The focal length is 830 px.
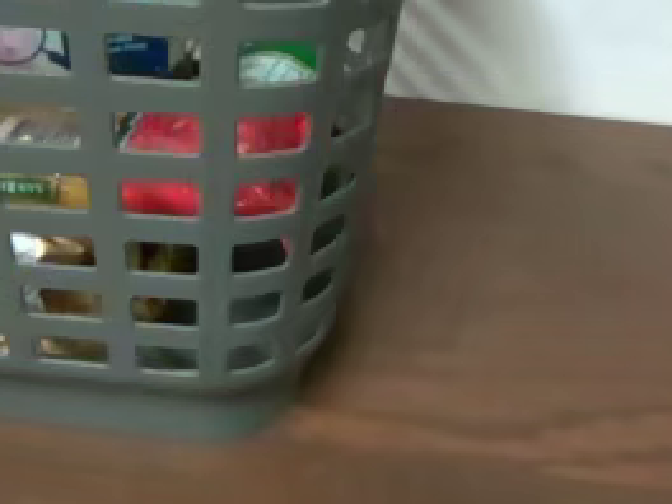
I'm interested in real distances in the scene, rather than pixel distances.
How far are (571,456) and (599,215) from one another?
201 mm

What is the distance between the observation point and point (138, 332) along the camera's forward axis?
28.8 cm

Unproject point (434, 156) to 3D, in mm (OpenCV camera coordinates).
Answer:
(65, -64, 546)

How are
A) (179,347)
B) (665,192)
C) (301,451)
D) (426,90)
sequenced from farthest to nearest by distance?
(426,90) → (665,192) → (301,451) → (179,347)

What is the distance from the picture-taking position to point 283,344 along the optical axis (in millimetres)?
304

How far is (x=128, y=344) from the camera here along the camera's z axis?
11.57 inches

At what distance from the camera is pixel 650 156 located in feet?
1.863

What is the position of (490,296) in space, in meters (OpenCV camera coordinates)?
(0.078, 0.022, 0.422)

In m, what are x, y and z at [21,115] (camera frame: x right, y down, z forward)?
(-0.096, -0.042, 0.249)

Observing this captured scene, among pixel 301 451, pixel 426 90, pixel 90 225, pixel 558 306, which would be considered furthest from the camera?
pixel 426 90

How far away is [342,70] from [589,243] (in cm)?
28.3

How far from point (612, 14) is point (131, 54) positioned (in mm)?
433

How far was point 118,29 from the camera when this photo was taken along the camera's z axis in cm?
21.6

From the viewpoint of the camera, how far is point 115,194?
25.0 centimetres

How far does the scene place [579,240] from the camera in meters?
0.472

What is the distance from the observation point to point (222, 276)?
0.881 feet

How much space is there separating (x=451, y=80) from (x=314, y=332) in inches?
13.75

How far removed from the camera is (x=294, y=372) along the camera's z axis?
1.110ft

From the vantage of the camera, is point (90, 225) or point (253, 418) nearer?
point (90, 225)

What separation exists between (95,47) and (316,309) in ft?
0.440

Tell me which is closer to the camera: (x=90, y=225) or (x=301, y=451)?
(x=90, y=225)

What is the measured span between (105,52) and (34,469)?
169 mm

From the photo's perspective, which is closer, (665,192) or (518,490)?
(518,490)
